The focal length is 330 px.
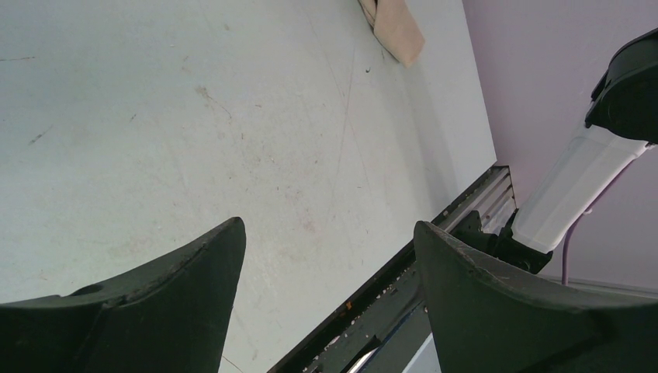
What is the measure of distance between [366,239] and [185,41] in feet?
0.978

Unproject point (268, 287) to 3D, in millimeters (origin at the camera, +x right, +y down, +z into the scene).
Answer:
(-61, 99, 330)

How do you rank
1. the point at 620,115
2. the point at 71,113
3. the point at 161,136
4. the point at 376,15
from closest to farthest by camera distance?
the point at 71,113, the point at 161,136, the point at 620,115, the point at 376,15

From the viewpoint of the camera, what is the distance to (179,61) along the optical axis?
28.3 cm

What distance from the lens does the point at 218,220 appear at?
299 millimetres

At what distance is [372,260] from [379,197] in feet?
0.277

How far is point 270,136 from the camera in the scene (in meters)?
0.342

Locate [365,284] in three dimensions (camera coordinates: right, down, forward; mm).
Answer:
(44, 124, 427)

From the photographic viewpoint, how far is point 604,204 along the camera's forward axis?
67.7 centimetres

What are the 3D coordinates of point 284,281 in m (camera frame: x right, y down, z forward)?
(-0.048, 0.096, 0.343)

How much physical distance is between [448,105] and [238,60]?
1.358ft

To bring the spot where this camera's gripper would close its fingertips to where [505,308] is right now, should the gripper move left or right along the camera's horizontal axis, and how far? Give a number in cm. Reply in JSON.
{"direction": "right", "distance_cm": 3.9}

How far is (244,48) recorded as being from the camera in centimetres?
32.7

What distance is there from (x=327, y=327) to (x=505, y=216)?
552 millimetres

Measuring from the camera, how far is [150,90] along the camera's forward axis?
267 millimetres

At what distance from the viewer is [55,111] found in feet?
0.738

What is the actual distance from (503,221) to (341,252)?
20.10 inches

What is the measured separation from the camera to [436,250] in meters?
0.116

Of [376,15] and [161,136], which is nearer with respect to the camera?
[161,136]

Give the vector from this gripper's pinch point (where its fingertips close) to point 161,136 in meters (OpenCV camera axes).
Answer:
(-0.137, -0.060, 0.121)

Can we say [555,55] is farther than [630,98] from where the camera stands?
Yes

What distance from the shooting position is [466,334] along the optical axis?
0.091 metres

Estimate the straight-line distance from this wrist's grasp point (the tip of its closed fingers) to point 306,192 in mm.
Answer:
222

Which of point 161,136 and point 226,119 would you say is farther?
point 226,119

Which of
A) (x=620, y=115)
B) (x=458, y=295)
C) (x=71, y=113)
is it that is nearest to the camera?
(x=458, y=295)

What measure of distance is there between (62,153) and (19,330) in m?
0.232

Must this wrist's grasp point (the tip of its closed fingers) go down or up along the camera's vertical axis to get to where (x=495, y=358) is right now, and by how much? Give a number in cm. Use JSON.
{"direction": "down", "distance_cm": 2.1}
